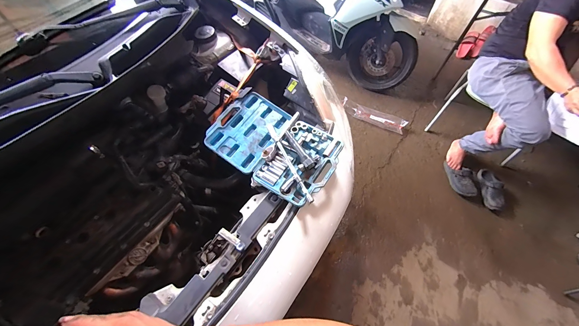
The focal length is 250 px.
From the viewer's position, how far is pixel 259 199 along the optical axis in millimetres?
737

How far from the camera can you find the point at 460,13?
2202mm

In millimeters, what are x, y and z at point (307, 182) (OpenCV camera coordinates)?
(50, 55, 701)

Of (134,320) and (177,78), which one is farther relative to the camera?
(177,78)

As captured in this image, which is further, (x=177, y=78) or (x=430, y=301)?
(x=430, y=301)

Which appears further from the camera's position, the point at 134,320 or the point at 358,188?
the point at 358,188

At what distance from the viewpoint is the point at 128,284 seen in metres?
0.747

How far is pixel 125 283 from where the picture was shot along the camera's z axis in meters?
0.738

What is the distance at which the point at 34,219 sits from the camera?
0.620m

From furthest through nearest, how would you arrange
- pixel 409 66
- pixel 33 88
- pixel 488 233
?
pixel 409 66, pixel 488 233, pixel 33 88

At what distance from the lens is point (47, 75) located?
0.623 meters

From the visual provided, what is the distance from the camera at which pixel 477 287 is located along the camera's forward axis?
1.297 m

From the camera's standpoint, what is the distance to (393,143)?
1781mm

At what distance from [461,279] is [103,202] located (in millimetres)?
1622

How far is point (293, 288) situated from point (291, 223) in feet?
0.561

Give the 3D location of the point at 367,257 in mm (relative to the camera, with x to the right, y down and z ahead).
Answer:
(424, 517, 1370)

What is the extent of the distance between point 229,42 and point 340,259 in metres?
1.187

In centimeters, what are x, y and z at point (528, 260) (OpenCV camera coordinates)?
(128.5, 52.3, 134.9)

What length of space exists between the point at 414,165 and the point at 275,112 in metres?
1.247

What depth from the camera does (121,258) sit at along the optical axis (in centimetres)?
72.6

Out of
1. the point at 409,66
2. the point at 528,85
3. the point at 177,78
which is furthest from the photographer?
the point at 409,66

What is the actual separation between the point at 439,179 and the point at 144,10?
176.3cm

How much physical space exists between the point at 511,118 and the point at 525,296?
35.72 inches
